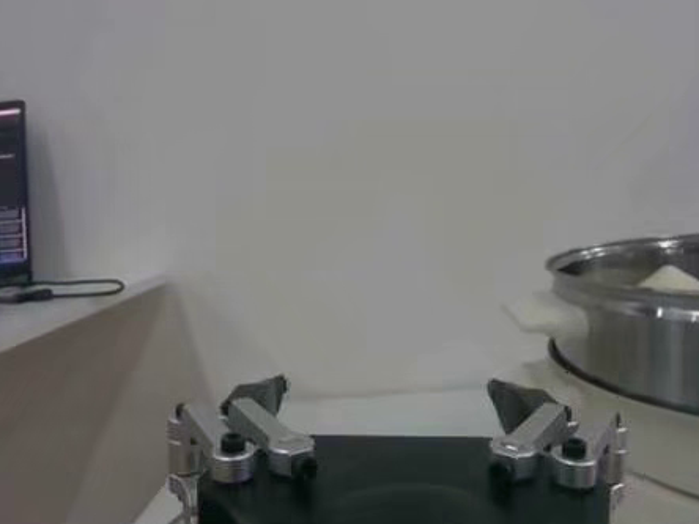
Tell me the distance from the camera to the spot at pixel (307, 2). (in centimeters) Round it. Answer in a sentence.
From the viewpoint of this photo, the spot at pixel (307, 2) is 71 cm away.
whether the spot at pixel (576, 104) is farther from the viewer than the spot at pixel (591, 310)
Yes or no?
yes
what depth is the spot at pixel (578, 192) at
(in centimeters) Round it. Answer in a sentence.
From where the picture was taken, the spot at pixel (578, 192) is about 69 cm away.
From where the camera is, is the spot at pixel (172, 509) the more distant one compared to the spot at pixel (5, 145)? Yes or no?
no
depth from camera for the spot at pixel (183, 266)
(in centimeters) Round it. Answer in a sentence.
The distance between the lens and the spot at pixel (183, 266) is 77 cm.
